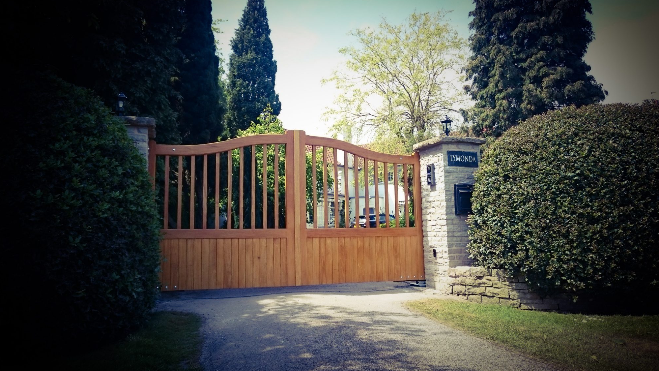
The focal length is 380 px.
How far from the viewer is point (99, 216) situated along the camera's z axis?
347 cm

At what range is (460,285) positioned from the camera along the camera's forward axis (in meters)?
5.91

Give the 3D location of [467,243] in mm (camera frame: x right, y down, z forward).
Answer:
(2230, 940, 6195)

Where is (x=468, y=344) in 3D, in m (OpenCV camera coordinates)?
(1.36, 1.56, 3.75)

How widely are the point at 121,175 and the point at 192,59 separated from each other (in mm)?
7586

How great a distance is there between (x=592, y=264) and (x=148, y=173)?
5524mm

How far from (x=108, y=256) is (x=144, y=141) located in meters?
2.22

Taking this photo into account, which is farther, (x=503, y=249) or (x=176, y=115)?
(x=176, y=115)

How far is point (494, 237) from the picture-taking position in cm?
549

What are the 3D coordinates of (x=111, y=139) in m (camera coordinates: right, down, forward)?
(-2.22, -0.46, 3.89)

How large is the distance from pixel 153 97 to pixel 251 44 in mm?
14180

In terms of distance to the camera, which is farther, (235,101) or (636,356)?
(235,101)

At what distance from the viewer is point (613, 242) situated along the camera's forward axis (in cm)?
454

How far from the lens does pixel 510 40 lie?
1858 centimetres

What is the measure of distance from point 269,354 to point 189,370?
0.72 meters

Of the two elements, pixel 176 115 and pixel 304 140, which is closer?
pixel 304 140

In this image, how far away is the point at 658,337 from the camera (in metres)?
3.91

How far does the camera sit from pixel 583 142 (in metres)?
4.84

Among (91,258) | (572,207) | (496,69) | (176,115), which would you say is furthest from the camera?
(496,69)

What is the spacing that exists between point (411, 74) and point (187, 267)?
1351 centimetres

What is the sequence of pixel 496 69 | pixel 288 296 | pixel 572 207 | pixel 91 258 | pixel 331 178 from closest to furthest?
pixel 91 258 → pixel 572 207 → pixel 288 296 → pixel 331 178 → pixel 496 69

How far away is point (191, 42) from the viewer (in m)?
10.6

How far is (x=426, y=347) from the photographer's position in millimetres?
3668
